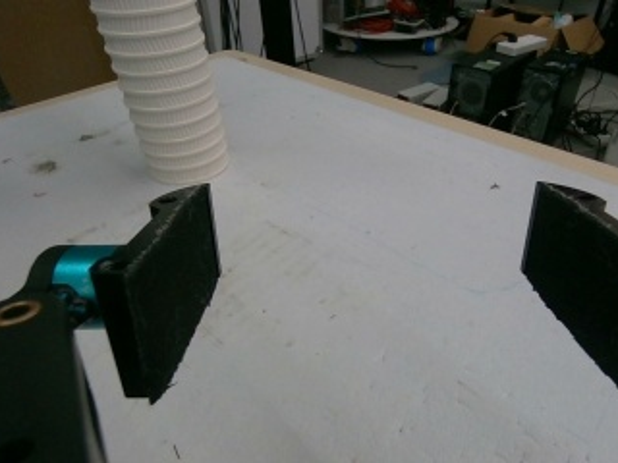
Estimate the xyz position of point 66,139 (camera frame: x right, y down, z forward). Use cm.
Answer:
(-27.3, -10.4, 49.3)

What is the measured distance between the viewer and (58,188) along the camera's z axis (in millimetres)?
410

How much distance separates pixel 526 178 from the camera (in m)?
0.373

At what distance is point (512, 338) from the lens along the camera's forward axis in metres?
0.241

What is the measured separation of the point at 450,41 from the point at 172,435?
131.53 inches

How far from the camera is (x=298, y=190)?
14.99 inches

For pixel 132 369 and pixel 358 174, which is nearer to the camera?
pixel 132 369

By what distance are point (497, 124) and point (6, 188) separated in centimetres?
161.3

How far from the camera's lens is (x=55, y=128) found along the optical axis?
52.0cm

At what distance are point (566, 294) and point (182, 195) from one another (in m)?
0.091

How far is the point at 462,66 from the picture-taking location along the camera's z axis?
4.910 feet

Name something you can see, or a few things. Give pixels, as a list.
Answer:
- brass-coloured ring [14,311]

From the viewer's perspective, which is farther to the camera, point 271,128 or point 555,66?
point 555,66

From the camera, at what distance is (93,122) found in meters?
0.528

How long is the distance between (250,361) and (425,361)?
10.0 centimetres

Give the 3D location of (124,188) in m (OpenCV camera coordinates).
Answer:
(-0.171, -0.041, 0.403)

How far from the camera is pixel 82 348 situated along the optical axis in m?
0.260

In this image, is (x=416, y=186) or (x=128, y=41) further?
(x=416, y=186)
